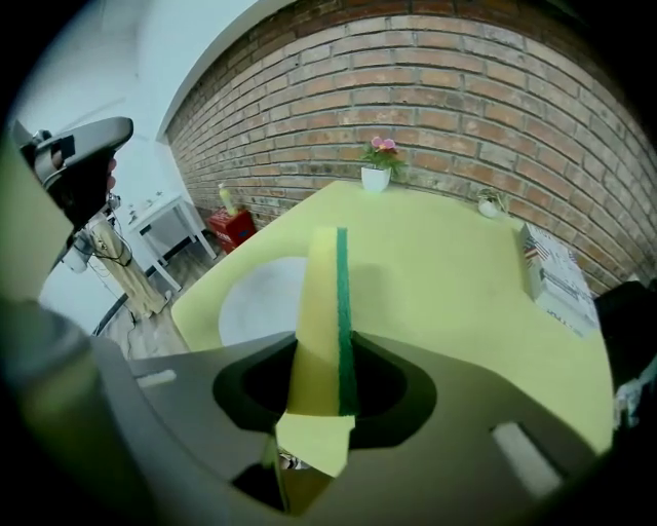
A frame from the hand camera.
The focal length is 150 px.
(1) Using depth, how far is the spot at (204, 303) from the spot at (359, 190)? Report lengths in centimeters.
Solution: That's roughly 46.2 centimeters.
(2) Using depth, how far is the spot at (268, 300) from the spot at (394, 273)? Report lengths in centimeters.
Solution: That's roughly 17.4 centimeters.
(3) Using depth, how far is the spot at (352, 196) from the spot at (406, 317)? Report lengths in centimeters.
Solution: That's roughly 34.6 centimeters.
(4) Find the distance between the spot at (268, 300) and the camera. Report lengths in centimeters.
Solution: The depth is 18.9 centimeters.
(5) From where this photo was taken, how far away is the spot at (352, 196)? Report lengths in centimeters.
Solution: Somewhere near 41.0 centimeters.
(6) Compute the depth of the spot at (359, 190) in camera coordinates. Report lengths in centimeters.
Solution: It's roughly 44.2 centimeters from the lens.
